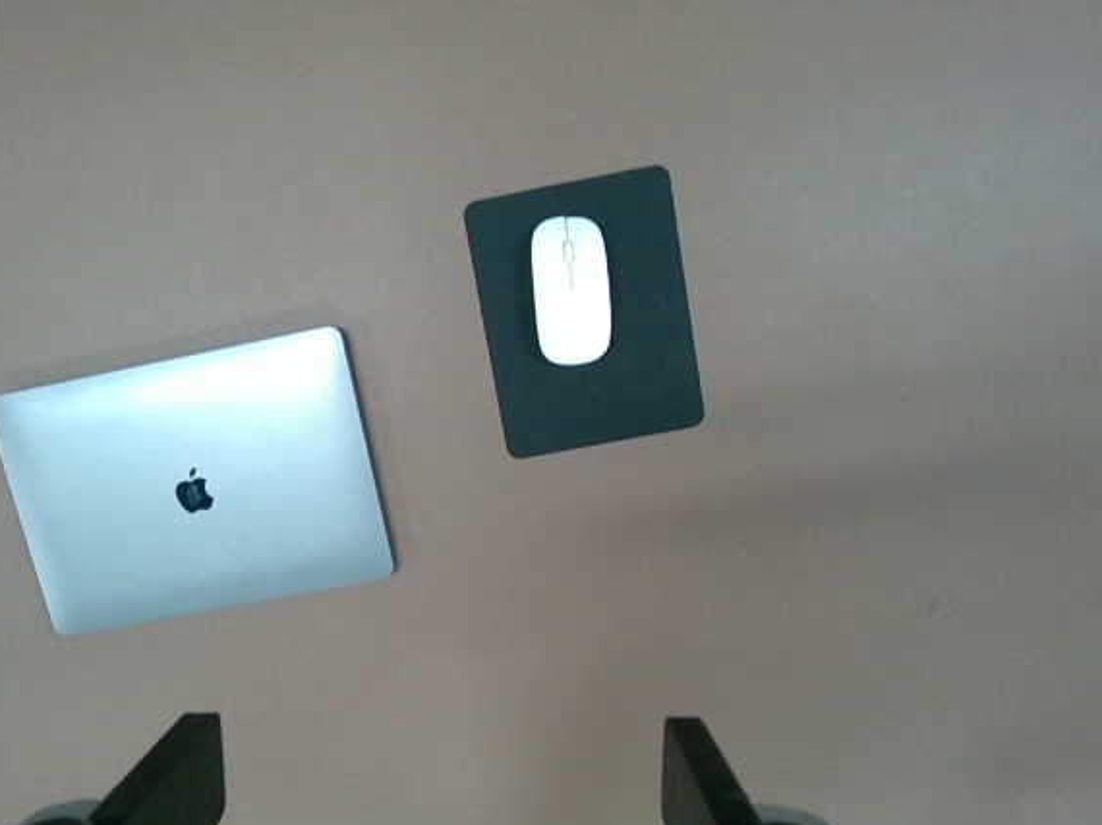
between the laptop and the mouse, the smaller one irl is the mouse.
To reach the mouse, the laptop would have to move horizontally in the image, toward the right.
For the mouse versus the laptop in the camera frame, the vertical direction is up.
